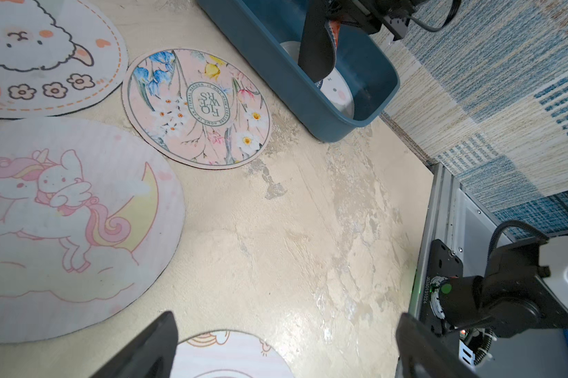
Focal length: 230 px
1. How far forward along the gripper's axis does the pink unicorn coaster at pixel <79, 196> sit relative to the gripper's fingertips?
around 11.4 cm
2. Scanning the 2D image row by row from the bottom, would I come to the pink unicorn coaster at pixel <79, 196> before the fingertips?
no
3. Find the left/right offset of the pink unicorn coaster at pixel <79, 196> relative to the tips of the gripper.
left 18.3 cm
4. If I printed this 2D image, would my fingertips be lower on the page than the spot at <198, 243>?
yes
